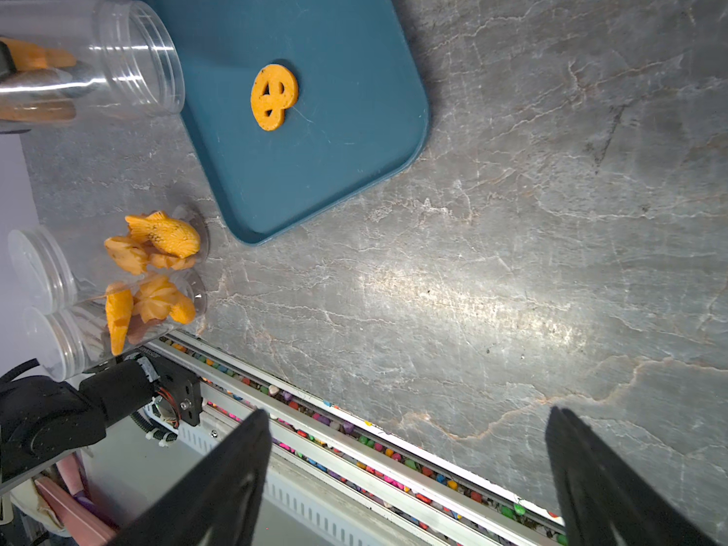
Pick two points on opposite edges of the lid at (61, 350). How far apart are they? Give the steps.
Physical span ≈ 5.1 cm
Edge pixels: (45, 314), (72, 375)
Span in pixels = √((72 − 45)² + (375 − 314)²) = 67 px
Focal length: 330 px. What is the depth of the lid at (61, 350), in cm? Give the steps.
Distance from the camera = focal length × physical span / span in pixels = 330 × 5.1 / 67 = 25.1 cm
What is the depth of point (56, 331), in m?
0.262
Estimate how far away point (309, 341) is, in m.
0.314
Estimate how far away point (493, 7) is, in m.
0.190
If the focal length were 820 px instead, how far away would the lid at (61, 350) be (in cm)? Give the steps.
Distance from the camera = focal length × physical span / span in pixels = 820 × 5.1 / 67 = 62.4 cm
